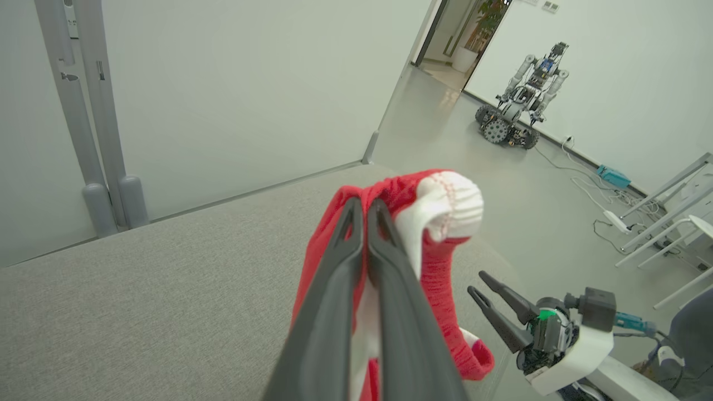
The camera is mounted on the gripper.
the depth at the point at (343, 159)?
Maybe 1.2m.
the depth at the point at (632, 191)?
Maybe 3.1m.
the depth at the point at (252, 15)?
Maybe 0.6m.
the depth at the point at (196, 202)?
Maybe 0.8m.
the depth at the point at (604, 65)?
Maybe 2.9m.
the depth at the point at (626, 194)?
Maybe 3.1m.
